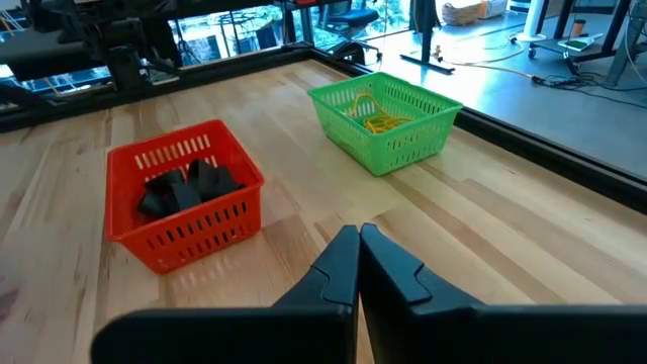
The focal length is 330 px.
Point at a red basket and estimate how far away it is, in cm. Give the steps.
Location: (172, 241)
Edges: (106, 220), (261, 175)
Size in the image = √((261 - 106)² + (220 - 175)²) = 161 px
Actual size ≈ 11.3 cm
Distance = focal length × actual size / size in the image = 330 × 11.3 / 161 = 23.2 cm
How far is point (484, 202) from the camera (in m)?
0.295
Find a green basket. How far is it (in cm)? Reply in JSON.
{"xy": [387, 151], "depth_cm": 31.7}
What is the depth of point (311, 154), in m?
0.392
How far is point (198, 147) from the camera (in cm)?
35.7
